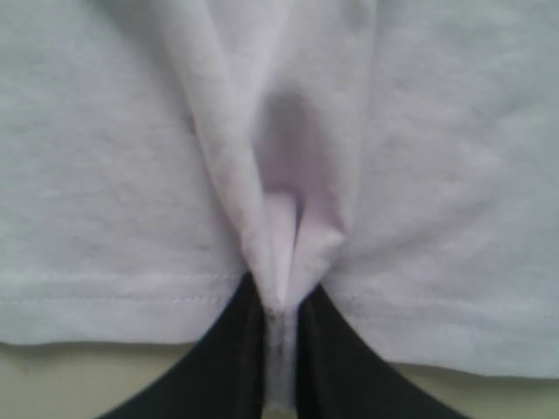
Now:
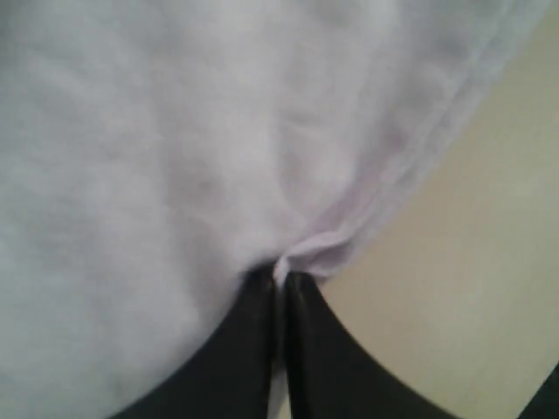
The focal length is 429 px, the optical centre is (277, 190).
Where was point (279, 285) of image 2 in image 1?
on the gripper
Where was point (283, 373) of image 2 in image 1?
on the gripper
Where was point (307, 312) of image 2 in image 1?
on the gripper
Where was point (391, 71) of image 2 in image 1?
out of view
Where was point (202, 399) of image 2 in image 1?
on the gripper
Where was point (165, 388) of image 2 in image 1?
on the gripper
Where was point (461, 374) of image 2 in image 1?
out of view
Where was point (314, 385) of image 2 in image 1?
on the gripper
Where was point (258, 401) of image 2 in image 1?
on the gripper
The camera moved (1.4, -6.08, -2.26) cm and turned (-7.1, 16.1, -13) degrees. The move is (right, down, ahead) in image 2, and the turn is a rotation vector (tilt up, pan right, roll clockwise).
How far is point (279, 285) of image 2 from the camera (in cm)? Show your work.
Same point in image 1: it moves with the camera, so can't triangulate
Estimated depth ~ 10.8 cm
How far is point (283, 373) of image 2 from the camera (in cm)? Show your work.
Same point in image 1: it moves with the camera, so can't triangulate
Estimated depth ~ 10.5 cm
